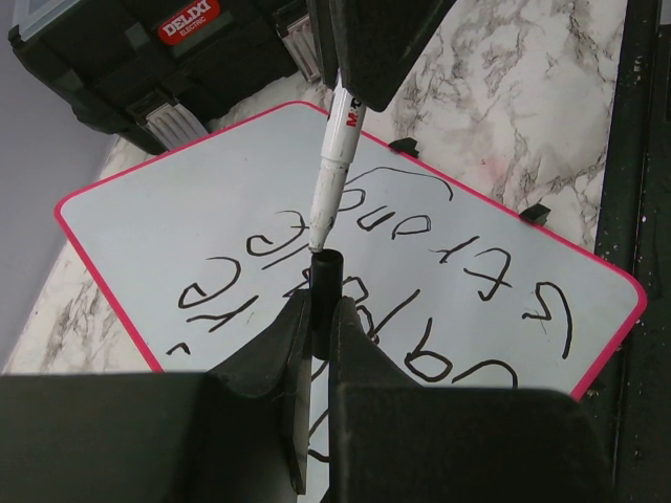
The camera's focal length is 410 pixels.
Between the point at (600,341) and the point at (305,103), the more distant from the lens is the point at (305,103).
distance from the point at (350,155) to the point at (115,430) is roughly 9.7 centimetres
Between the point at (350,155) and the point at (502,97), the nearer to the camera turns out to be the point at (350,155).
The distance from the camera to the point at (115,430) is 3.2 centimetres.
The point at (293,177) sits 39.7 centimetres from the camera.
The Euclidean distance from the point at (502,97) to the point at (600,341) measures 27.8 centimetres.
